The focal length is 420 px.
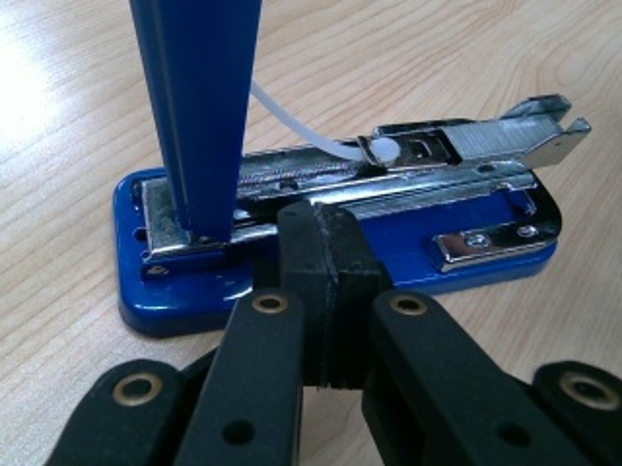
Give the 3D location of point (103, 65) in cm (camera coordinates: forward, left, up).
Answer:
(16.1, 8.3, 6.7)

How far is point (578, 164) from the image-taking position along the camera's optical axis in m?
0.18

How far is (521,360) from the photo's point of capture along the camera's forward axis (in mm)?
124

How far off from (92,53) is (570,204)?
0.20 m

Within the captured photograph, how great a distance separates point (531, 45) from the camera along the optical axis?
0.23 meters

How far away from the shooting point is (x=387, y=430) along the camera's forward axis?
69 millimetres

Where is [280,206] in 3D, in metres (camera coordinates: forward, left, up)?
(0.100, 0.007, 0.006)

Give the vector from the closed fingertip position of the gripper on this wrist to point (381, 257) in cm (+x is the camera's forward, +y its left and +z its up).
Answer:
(1.0, -2.1, -0.5)

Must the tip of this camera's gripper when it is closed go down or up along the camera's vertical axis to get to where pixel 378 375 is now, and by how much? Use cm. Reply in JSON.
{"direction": "down", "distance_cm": 2.2}

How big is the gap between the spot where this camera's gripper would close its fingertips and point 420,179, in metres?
0.04

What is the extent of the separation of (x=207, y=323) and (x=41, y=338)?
0.04 m

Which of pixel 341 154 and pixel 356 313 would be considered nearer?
pixel 356 313

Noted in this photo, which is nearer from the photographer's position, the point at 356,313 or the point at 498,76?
the point at 356,313

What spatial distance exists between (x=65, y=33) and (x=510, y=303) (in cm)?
19.8

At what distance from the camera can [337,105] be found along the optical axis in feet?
0.57

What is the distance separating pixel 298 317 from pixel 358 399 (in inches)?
2.01

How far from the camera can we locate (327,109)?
0.17 meters

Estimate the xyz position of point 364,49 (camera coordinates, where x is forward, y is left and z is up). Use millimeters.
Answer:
(200, -24, 86)

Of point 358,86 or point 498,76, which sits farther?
point 498,76

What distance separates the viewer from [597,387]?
6.0cm

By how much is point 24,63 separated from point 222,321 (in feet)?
0.44

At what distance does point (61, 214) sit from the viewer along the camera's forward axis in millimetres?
120

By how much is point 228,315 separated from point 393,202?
54mm

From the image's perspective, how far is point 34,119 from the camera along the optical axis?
138mm

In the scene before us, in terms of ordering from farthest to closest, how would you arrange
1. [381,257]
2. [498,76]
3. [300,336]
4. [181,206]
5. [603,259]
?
[498,76], [603,259], [381,257], [181,206], [300,336]

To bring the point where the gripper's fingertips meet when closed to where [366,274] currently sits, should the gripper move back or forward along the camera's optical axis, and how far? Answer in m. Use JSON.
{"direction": "back", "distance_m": 0.033}

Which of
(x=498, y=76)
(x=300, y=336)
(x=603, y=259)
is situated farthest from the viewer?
(x=498, y=76)
